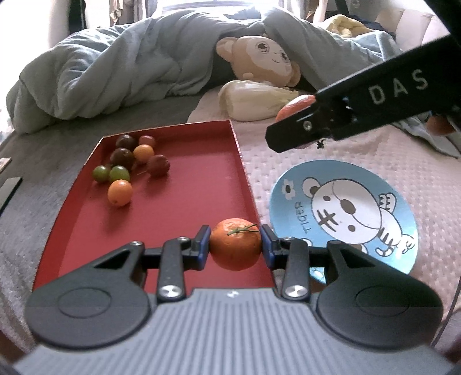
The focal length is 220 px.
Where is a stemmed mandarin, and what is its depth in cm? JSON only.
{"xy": [235, 244], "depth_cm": 12.3}
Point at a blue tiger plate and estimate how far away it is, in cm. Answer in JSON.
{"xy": [343, 211], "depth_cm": 25.4}
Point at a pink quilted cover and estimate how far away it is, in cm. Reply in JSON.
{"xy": [403, 161], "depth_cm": 33.5}
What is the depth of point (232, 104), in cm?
39.7
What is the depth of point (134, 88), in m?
0.454
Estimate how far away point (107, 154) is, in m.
0.335
